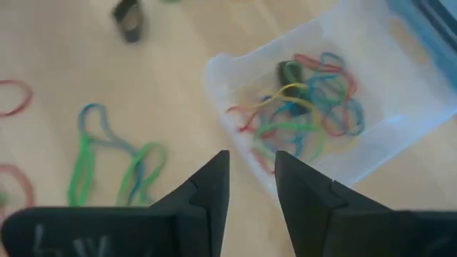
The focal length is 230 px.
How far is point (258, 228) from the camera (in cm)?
23.3
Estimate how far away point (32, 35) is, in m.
0.266
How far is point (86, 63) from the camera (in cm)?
26.2
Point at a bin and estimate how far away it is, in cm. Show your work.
Pixel: (400, 64)
Endpoints: (312, 20), (378, 166)
Apparent size = √((378 - 312)² + (166 - 20)²) = 160 px
Actual size ≈ 19.3 cm
Distance = focal length × actual size / apparent size = 230 × 19.3 / 160 = 27.7 cm
